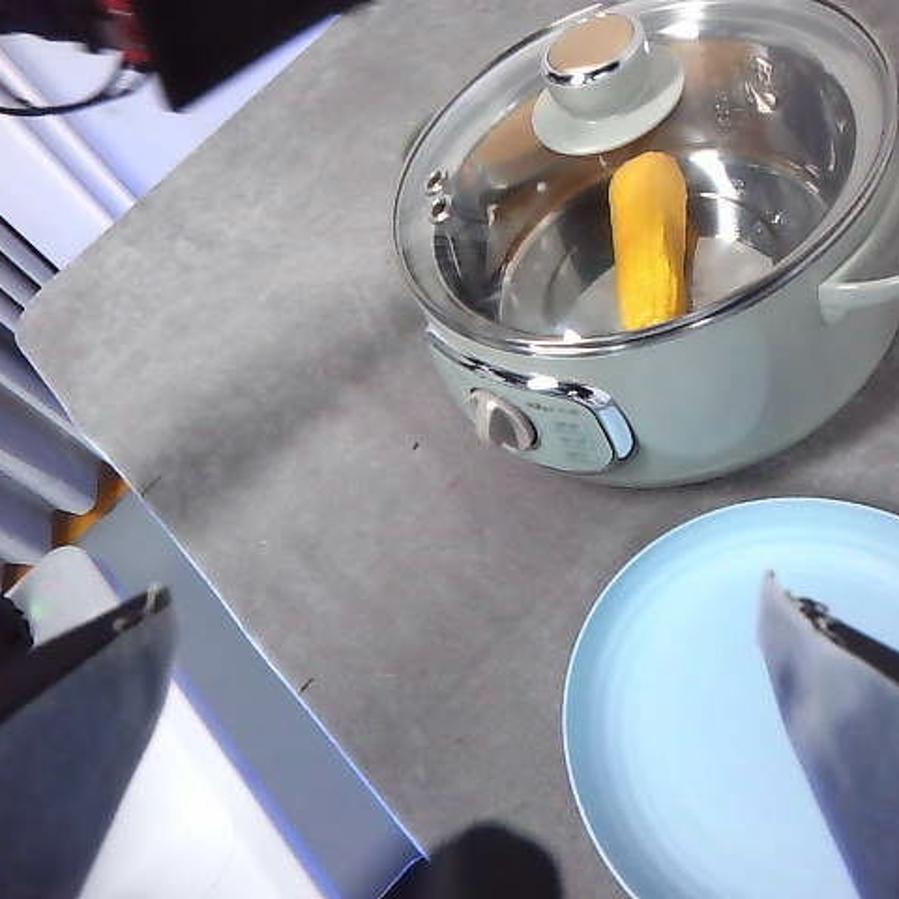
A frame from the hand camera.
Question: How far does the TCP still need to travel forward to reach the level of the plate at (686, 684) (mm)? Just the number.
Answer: 212

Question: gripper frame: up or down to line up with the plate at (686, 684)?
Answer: down

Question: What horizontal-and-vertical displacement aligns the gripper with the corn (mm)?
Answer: right by 92, up by 16

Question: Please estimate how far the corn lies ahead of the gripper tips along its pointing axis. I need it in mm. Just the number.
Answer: 339

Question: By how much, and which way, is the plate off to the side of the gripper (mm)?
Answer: right by 99

